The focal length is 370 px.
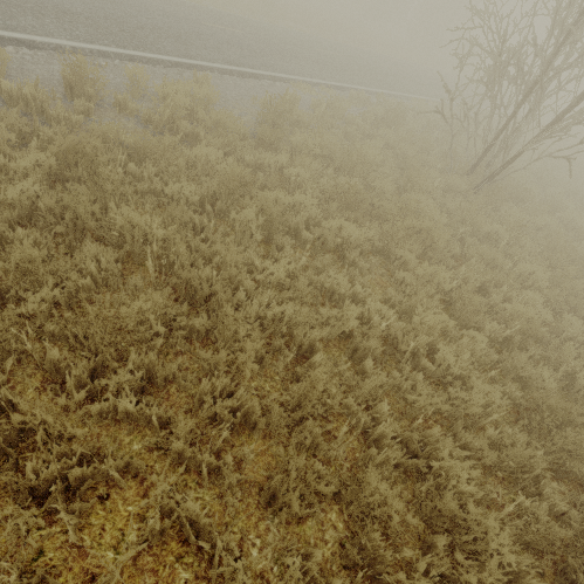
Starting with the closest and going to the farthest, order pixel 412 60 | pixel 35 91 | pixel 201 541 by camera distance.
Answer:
pixel 201 541
pixel 35 91
pixel 412 60

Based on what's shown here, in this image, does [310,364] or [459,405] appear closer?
[310,364]

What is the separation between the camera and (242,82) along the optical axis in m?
10.7

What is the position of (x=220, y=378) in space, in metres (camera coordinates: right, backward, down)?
(-0.62, -3.16, 0.76)

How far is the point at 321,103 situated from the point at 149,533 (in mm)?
11302

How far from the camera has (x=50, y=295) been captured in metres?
3.20

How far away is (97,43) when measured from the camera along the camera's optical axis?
8409 mm

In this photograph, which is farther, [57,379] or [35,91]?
[35,91]

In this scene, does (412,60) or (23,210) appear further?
(412,60)

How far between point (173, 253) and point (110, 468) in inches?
96.2

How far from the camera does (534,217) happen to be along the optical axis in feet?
31.7

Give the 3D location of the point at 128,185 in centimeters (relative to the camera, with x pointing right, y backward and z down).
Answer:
(-223, -505, -142)

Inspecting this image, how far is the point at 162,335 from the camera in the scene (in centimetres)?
342

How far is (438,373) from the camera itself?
468 centimetres

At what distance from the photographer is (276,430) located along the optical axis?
3.29 meters

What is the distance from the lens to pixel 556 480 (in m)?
4.27

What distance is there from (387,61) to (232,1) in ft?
29.6

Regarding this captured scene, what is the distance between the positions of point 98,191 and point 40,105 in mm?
2424

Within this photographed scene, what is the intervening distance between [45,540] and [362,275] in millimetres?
4885

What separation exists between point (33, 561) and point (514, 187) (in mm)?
12612

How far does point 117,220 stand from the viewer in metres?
3.95

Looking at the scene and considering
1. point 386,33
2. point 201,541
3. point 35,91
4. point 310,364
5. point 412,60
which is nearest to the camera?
point 201,541
